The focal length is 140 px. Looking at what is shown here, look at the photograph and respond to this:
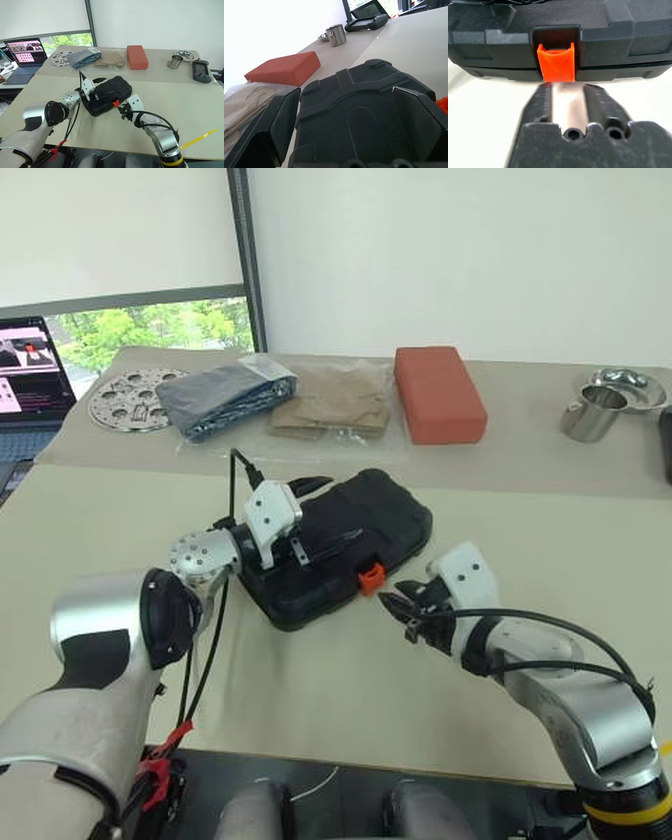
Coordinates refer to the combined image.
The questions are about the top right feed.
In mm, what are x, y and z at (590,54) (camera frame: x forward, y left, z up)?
(102, -24, 21)

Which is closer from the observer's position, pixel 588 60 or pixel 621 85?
pixel 588 60

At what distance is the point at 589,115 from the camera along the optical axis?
0.294ft

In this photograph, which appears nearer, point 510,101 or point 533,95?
point 533,95

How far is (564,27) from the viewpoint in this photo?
0.313 feet

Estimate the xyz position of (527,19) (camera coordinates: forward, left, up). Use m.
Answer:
(0.107, 0.024, 0.048)

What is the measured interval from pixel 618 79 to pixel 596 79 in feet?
0.079

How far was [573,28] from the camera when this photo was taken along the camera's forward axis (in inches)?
3.76

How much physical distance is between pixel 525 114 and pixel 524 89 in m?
0.078

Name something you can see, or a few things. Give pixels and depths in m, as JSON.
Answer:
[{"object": "small orange latch", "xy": [556, 63], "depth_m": 0.099}]

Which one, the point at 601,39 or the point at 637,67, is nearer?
the point at 601,39

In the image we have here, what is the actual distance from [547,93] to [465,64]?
0.316ft

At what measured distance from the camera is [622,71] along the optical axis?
0.387 ft

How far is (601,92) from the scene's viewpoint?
0.082 metres

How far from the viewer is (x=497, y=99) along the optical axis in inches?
5.52

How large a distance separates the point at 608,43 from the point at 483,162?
132 millimetres

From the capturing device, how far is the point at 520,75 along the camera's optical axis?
0.433ft

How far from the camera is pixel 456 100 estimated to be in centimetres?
14.6
